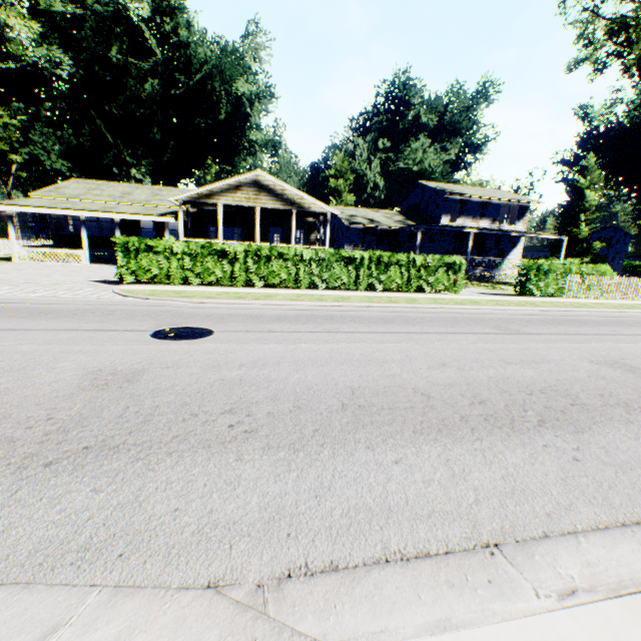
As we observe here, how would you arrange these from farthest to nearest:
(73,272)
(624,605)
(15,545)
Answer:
(73,272), (15,545), (624,605)

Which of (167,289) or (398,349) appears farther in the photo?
(167,289)

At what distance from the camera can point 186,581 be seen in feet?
5.28

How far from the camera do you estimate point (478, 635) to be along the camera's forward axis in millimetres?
1443

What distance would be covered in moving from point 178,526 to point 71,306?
26.8 feet

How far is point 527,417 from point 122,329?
266 inches

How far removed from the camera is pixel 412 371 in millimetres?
4797

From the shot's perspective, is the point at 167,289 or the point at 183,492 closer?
the point at 183,492

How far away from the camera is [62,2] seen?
3756 cm

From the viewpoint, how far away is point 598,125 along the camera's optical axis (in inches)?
2477

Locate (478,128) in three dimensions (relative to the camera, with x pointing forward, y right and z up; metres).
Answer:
(45.16, 22.23, 27.02)

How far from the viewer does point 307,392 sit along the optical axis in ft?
12.7

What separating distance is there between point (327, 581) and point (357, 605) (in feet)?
0.59

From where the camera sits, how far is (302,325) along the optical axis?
7480mm

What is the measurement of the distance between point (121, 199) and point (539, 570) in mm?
29395

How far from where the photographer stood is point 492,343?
679 cm

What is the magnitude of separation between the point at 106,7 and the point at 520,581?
5899 cm

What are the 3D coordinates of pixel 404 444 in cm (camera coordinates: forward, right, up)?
(290, 76, -112)

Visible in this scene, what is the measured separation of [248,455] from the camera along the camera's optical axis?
2.62 m

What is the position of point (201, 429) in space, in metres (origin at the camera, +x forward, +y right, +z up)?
(2.96, -1.10, -1.00)

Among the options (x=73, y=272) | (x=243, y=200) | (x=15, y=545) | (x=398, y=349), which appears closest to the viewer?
(x=15, y=545)

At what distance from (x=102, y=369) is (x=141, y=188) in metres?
29.4

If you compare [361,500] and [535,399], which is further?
[535,399]
